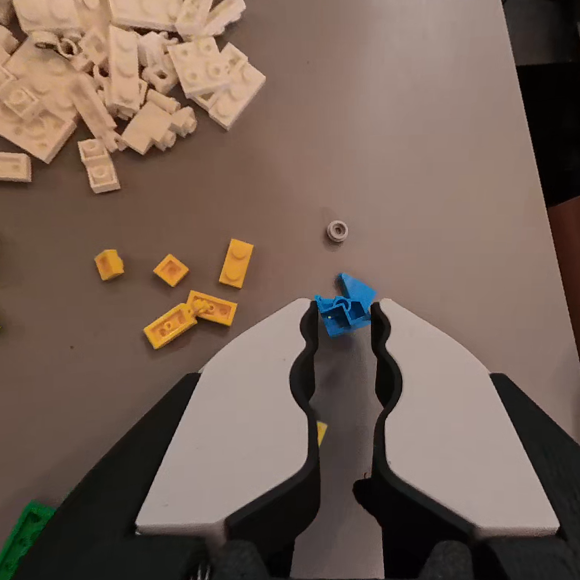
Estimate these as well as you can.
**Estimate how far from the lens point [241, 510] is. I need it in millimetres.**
I'd estimate 64 millimetres.

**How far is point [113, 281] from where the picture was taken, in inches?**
Looks like 5.9 inches.

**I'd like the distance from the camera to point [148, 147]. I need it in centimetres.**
Looks like 15.2 centimetres.

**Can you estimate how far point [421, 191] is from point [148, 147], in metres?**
Roughly 0.101 metres.

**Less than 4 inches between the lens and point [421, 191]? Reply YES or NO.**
NO

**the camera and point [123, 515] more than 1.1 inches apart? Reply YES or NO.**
YES

